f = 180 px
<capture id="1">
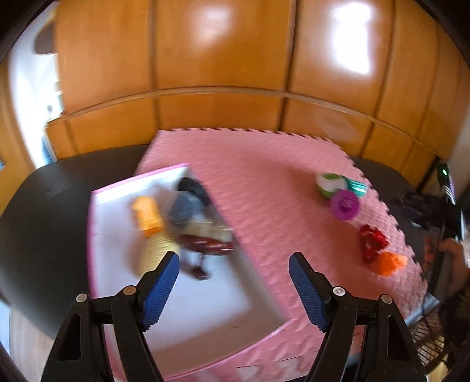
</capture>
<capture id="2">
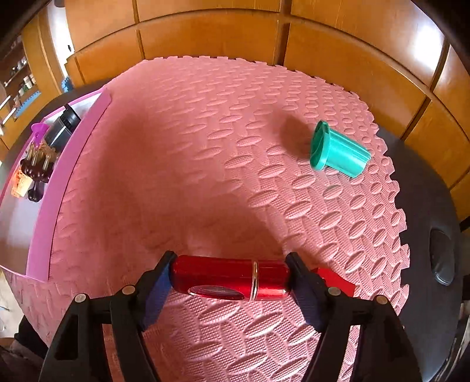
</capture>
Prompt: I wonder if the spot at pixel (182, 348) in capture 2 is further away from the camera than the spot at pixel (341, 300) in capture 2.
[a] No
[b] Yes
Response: [b]

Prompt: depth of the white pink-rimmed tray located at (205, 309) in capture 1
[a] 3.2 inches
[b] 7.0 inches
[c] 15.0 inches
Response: [b]

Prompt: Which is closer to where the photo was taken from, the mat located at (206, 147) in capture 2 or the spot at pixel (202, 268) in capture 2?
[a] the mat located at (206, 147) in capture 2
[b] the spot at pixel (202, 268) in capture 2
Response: [b]

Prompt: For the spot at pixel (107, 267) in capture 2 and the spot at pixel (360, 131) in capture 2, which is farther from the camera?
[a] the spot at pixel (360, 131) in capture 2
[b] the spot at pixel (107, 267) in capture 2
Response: [a]

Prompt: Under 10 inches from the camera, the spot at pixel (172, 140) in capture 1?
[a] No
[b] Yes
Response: [a]

